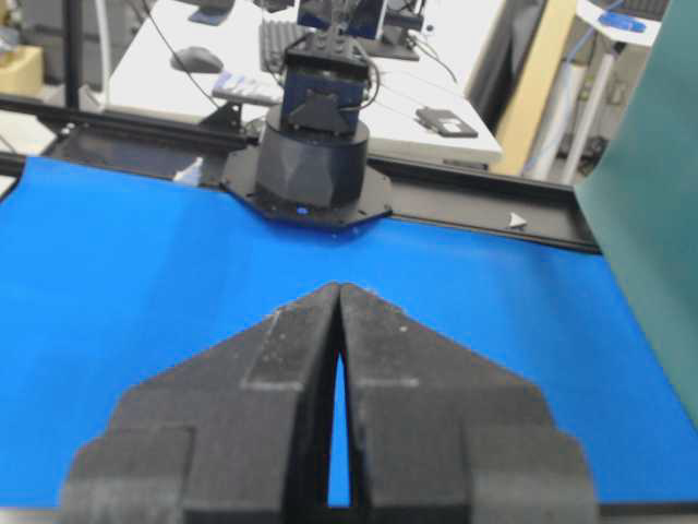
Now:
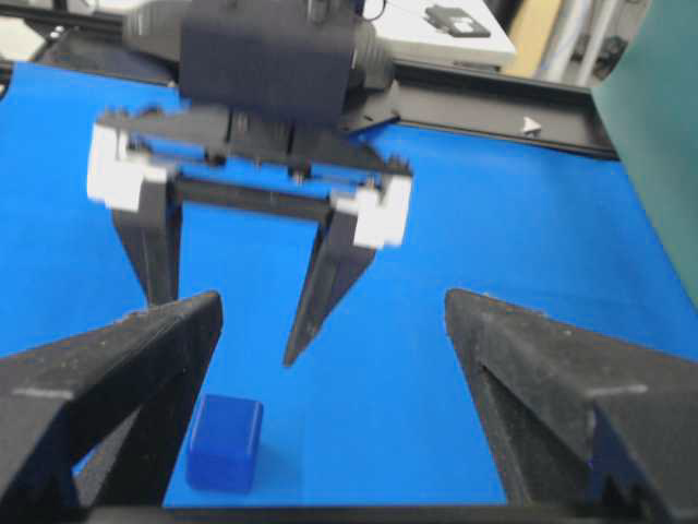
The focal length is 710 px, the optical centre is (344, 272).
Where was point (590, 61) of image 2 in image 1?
[575, 159]
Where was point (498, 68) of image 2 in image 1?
[486, 166]
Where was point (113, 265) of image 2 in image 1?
[116, 350]
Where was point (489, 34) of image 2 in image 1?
[476, 134]
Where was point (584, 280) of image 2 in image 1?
[569, 368]
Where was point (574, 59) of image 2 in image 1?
[559, 157]
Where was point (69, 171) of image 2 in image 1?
[76, 259]
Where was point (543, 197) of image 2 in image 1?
[529, 288]
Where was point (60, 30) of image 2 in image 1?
[71, 126]
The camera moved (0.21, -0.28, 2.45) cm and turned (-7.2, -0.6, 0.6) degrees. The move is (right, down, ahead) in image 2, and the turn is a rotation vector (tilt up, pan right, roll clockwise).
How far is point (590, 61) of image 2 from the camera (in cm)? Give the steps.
In image 1: (575, 159)
Lens distortion: small
Corrected for the turn = (575, 159) rotated by (7.2, 0.6, -0.6) degrees = (588, 62)
Shift in x = 588 - 590 = -2 px, too small to triangulate
Depth by eye ≈ 221.7 cm
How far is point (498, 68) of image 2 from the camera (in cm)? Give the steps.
In image 1: (486, 166)
Lens distortion: small
Corrected for the turn = (486, 166) rotated by (7.2, 0.6, -0.6) degrees = (496, 71)
Shift in y = 71 - 68 = 3 px, too small to triangulate
Depth by eye ≈ 118.5 cm
